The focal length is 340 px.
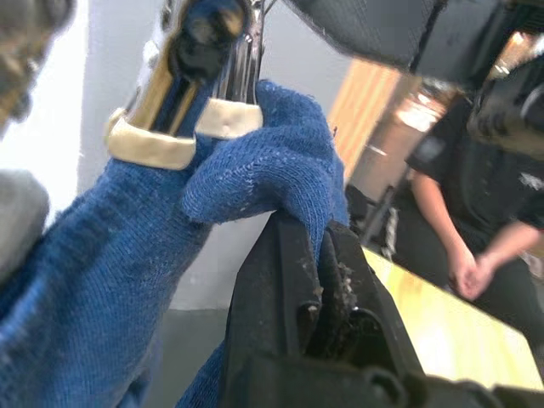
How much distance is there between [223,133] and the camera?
84 millimetres

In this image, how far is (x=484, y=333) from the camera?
1.357 ft

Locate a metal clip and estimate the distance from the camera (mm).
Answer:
[209, 60], 71 mm

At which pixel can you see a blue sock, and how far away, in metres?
[280, 169], 0.077 metres

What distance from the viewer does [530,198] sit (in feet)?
2.933

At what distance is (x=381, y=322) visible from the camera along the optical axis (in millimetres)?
60

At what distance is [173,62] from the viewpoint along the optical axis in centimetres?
6.8

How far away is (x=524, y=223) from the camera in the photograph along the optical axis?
2.962 feet

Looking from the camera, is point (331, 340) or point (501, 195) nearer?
point (331, 340)

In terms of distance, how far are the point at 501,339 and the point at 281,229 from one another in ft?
1.537

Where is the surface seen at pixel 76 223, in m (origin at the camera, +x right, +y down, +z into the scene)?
(-0.046, 0.005, 0.078)

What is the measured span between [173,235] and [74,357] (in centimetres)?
3.7

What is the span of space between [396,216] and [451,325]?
573mm

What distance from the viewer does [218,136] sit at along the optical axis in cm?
8.3

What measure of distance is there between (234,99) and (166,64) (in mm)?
21

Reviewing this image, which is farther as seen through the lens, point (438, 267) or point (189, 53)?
point (438, 267)

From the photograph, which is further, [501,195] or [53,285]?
[501,195]

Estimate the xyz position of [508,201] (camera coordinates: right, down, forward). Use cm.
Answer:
(65.0, -0.9, 90.1)

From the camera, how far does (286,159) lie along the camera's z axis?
0.257ft
